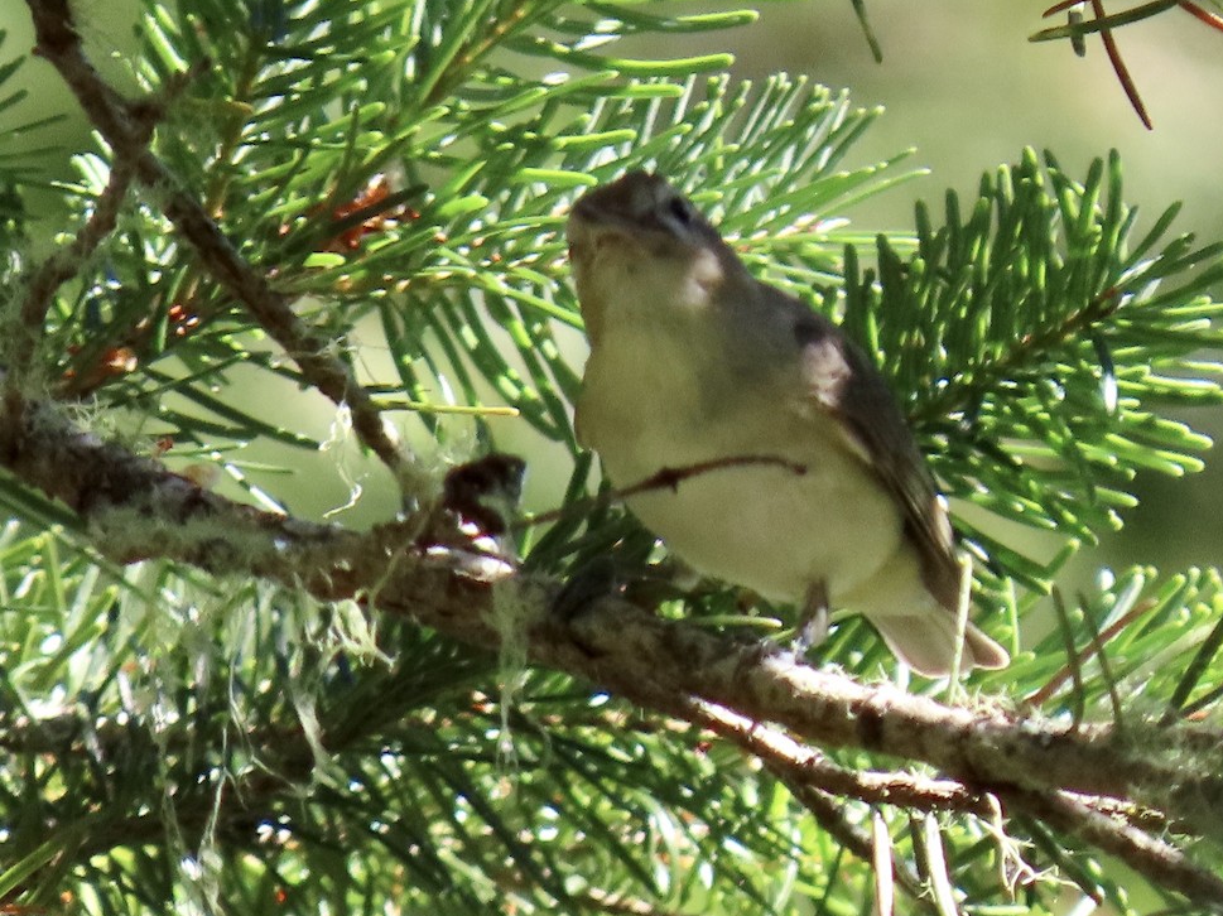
Prompt: Give me the range from the camera to the small gray bird near (768, 409). Measure in mm.
Response: 515 mm

Prompt: The small gray bird near (768, 409) and pixel (470, 615): distance in mm?
Response: 168 mm

Prompt: Pixel (1197, 300) nearer to the lens than pixel (470, 615)? True or false?
Response: false

Prompt: If I'm looking through this camera, how far away is pixel (477, 679) in mm?
Response: 400 mm

Prompt: camera to pixel (496, 32) distance pls
Measure in mm.
Response: 394 mm

